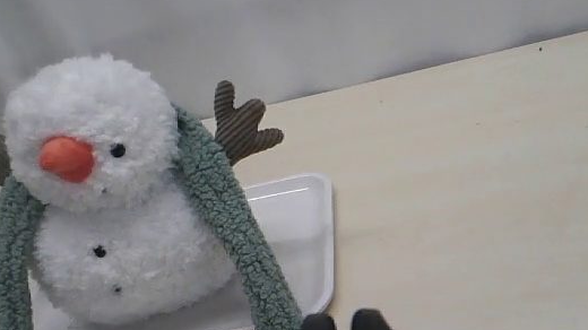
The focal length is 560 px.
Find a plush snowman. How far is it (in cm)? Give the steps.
Location: (122, 210)
Endpoints: (118, 60), (145, 316)
Apparent span = sqrt((145 - 118)^2 + (316 - 60)^2) = 257 px
Actual span: about 17.2 cm
Distance = focal length * actual span / apparent span = 560 * 17.2 / 257 = 37.5 cm
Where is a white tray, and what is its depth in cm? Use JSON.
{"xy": [291, 206], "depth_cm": 50.0}
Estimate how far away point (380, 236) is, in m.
0.434
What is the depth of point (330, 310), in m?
0.383
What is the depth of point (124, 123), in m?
0.331
